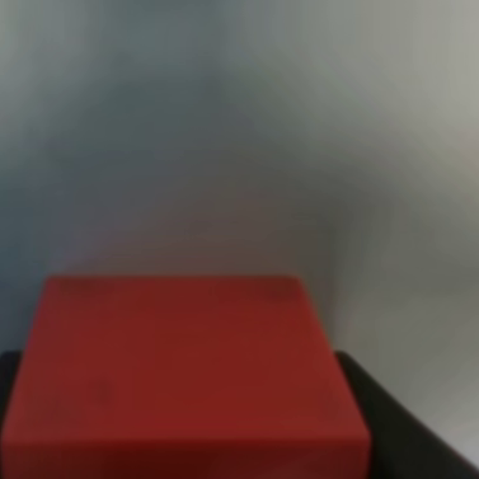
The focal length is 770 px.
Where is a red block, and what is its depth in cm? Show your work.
Position in the image: (161, 384)
Edge pixels: (15, 384), (346, 384)
Size in the image = 346 - 15 = 331 px
Real size ~ 4.1 cm
Distance = focal length * real size / size in the image = 770 * 4.1 / 331 = 9.5 cm
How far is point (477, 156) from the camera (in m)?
0.108
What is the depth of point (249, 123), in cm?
10.7
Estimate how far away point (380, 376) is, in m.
0.121
